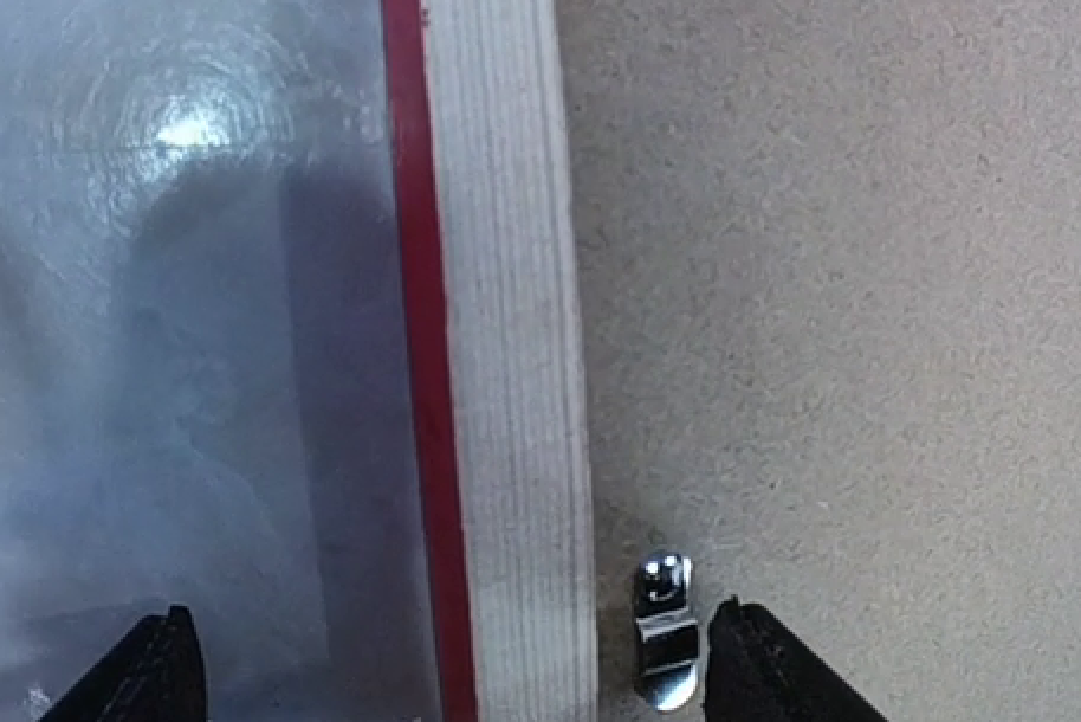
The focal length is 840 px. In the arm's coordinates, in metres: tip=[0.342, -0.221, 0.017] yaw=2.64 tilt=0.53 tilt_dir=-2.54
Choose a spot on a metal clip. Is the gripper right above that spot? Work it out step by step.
Metal clip: at (663, 578)
Going straight down, the gripper lands at: (452, 656)
Gap right in the image ≈ 0.028 m
Gap up in the image ≈ 0.006 m
Image right, in the arm's axes = (cos(yaw), sin(yaw)) = (cos(2.64), sin(2.64)) = (-0.877, 0.481)
Image up, in the arm's axes = (-sin(yaw), cos(yaw)) = (-0.481, -0.877)
Move = gap right × image right + gap up × image up = 0.028 × (-0.877, 0.481) + 0.006 × (-0.481, -0.877) = (-0.027, 0.008) m
Goal = tip + move = (0.342, -0.221) + (-0.027, 0.008) = (0.315, -0.213) m
Distance to move = √((-0.027)² + 0.008²) = 0.028 m
Lined up (within 0.02 m)? 0.028 ≥ 0.02, so no
